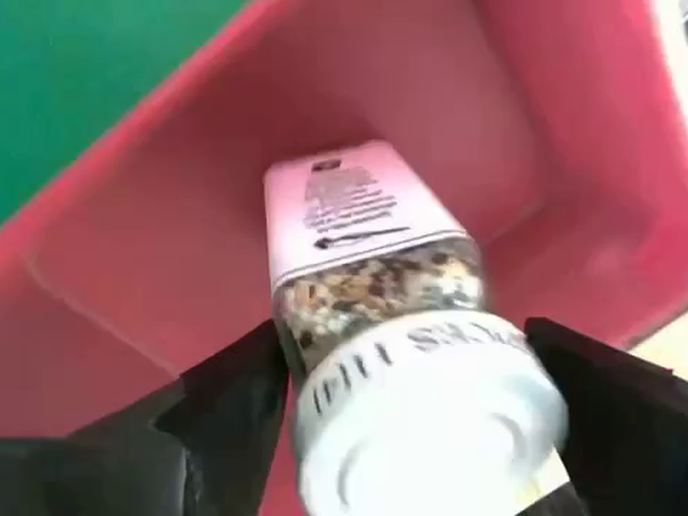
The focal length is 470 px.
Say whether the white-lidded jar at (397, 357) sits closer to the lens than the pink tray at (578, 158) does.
Yes
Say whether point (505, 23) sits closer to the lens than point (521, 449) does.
No
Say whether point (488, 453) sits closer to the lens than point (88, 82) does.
Yes
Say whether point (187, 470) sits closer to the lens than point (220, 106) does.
Yes
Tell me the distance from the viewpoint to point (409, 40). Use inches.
5.5 inches
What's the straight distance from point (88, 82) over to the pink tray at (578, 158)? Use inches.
6.0 inches
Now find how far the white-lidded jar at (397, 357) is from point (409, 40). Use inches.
4.2 inches
